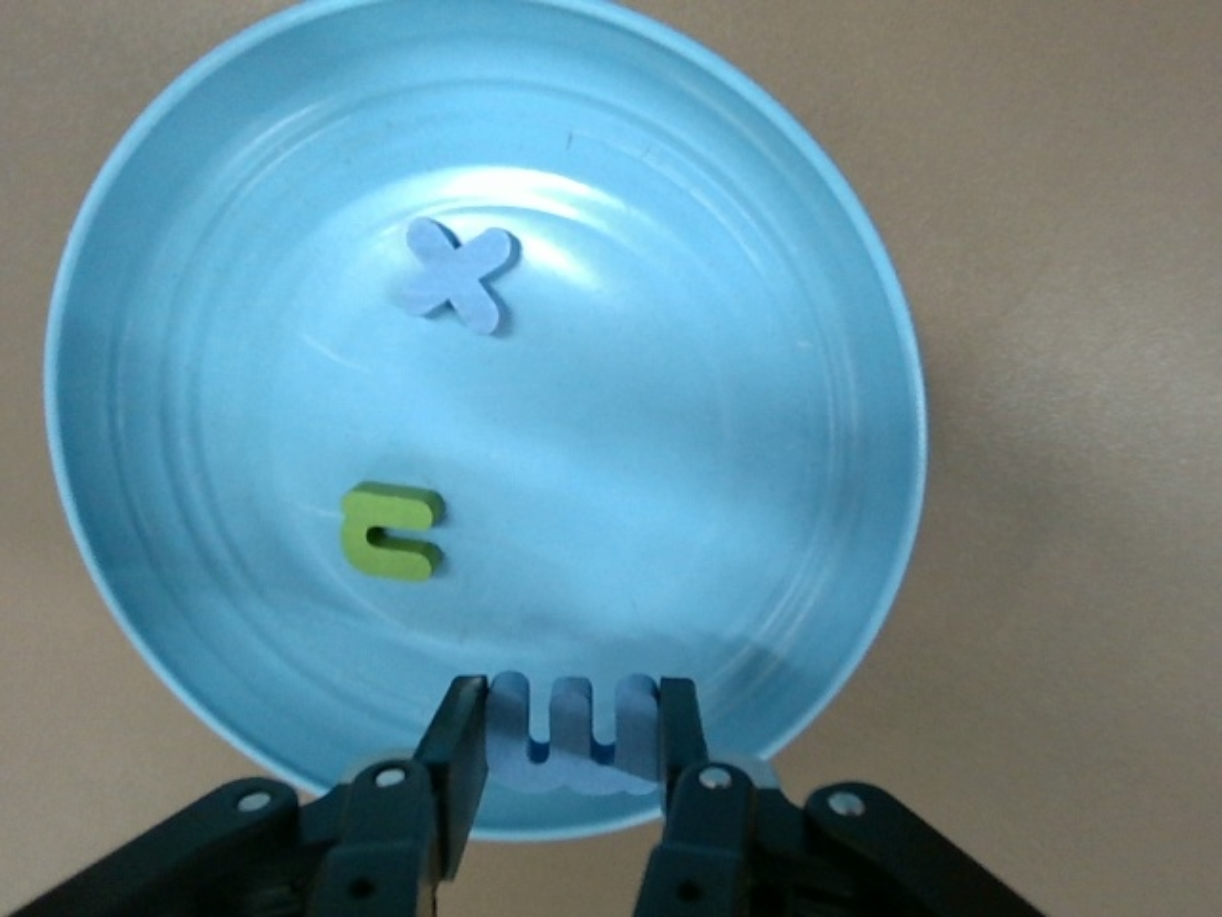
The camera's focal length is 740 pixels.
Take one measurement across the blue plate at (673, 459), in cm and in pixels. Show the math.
Actual size ≈ 19.2 cm
Opposite edges: (48, 416), (914, 349)
Size in pixels = √((914 − 48)² + (416 − 349)²) = 869 px
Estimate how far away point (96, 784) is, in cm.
22.7
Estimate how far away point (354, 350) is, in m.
0.182
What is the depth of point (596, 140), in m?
0.164
